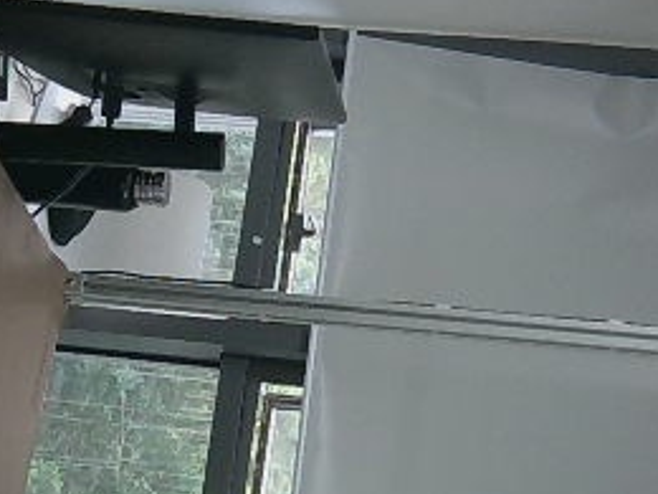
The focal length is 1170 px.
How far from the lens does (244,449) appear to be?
9.576 ft

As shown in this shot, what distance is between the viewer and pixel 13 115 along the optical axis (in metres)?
1.496

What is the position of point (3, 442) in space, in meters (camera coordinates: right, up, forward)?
(-0.374, -0.223, 1.314)

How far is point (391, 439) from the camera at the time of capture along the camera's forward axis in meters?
2.725

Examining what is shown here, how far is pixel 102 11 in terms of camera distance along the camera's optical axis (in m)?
0.998

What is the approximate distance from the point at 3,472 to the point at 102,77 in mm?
474

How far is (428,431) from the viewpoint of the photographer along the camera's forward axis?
2733 millimetres

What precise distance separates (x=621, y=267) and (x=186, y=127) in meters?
1.917

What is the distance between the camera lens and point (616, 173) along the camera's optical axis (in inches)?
119.74

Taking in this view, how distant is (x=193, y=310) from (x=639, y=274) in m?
1.715

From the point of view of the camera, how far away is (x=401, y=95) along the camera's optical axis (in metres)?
3.118

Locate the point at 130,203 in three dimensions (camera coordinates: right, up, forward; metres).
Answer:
(-0.253, 0.055, 1.490)

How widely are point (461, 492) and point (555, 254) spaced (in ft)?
2.157

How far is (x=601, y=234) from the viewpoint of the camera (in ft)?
9.783

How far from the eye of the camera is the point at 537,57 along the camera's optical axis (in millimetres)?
3161

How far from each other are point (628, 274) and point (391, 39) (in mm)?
869

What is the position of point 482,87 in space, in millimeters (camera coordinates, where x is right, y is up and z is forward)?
(390, 407, 3127)
